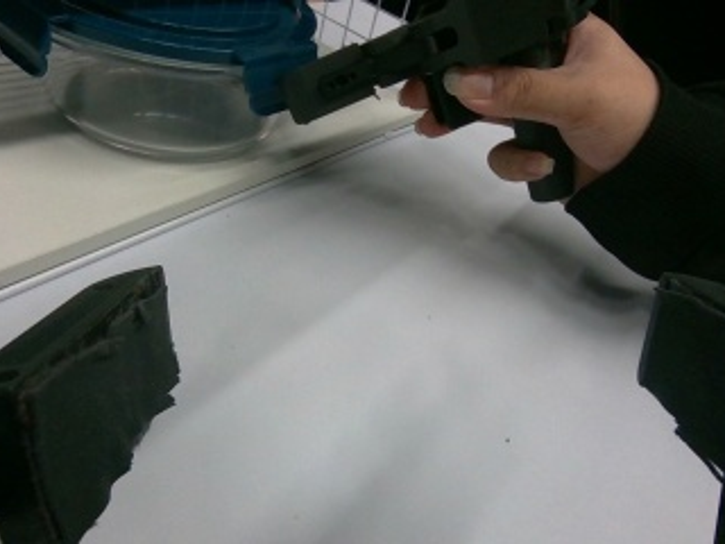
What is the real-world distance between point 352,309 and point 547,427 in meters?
0.103

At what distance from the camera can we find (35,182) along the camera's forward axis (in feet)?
0.722

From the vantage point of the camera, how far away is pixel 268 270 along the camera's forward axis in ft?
0.788

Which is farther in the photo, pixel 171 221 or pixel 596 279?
pixel 596 279

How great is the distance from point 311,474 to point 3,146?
0.208 metres

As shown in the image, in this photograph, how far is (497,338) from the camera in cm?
25.1

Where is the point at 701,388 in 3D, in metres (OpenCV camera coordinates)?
(0.054, 0.019, 0.077)

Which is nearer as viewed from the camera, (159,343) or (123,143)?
(159,343)

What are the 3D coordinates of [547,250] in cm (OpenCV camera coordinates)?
(12.1, -1.4, 32.3)

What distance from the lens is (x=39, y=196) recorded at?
0.215m

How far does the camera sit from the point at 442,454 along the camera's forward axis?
19.6cm

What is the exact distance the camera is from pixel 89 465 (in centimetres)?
6.5

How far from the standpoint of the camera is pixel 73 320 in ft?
0.226

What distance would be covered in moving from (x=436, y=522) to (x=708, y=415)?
12.3 cm

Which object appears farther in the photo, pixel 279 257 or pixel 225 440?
pixel 279 257

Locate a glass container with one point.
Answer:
[159,96]

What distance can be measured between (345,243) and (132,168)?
115 millimetres

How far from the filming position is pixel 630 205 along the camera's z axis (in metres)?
0.238
